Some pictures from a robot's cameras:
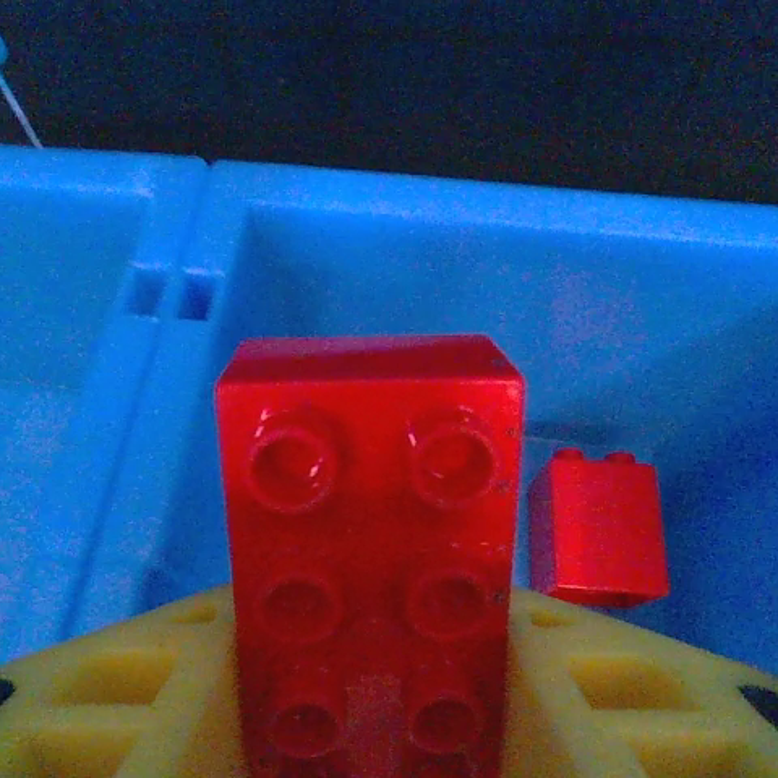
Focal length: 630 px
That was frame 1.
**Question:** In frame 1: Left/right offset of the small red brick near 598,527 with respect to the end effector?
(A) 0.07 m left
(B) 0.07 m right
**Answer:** B

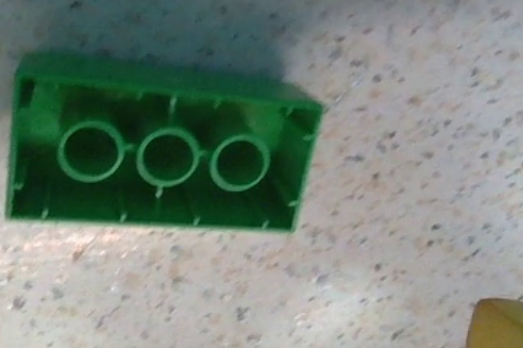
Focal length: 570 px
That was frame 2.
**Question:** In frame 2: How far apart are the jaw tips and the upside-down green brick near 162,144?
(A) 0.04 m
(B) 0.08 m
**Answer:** A

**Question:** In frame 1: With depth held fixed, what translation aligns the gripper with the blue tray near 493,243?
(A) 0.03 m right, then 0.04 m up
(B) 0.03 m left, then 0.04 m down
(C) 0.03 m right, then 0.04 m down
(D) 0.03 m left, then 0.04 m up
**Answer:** A

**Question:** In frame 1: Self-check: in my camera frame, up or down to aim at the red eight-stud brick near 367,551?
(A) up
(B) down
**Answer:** A

